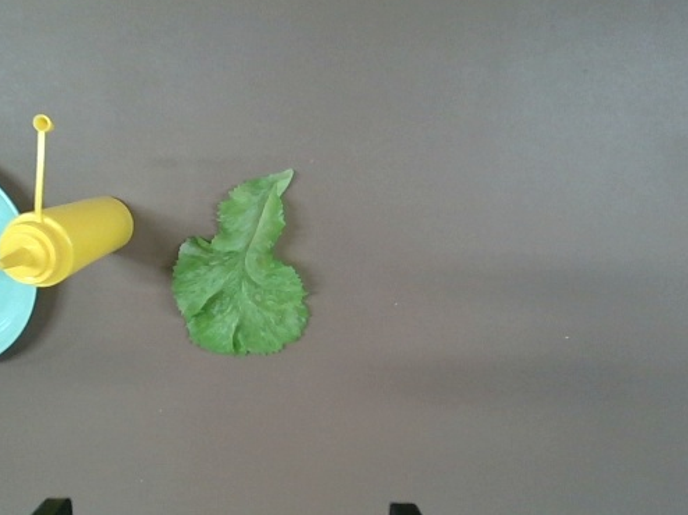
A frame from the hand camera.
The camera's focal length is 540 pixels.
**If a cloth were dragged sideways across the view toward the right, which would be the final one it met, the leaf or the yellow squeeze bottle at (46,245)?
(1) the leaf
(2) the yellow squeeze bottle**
(1) the leaf

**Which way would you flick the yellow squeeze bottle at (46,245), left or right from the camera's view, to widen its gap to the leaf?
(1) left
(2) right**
(1) left

